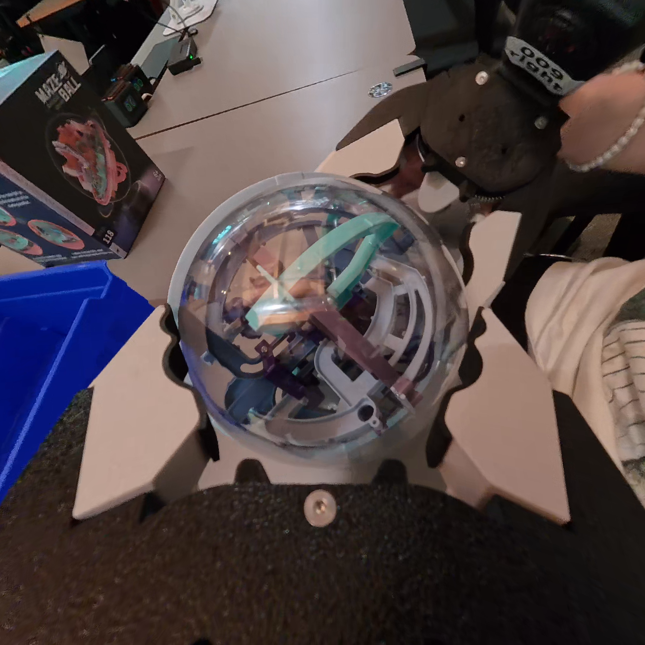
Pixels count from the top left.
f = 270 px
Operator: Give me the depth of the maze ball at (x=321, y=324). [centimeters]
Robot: About 10.6 cm.
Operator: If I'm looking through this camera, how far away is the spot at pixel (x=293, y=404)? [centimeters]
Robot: About 11.3 cm.
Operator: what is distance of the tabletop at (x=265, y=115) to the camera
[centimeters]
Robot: About 46.0 cm.
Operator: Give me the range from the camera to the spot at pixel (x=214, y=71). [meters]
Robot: About 0.609 m.
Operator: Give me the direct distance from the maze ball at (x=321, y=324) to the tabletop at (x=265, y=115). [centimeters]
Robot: About 50.9 cm.
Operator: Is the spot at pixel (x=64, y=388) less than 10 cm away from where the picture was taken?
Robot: No.
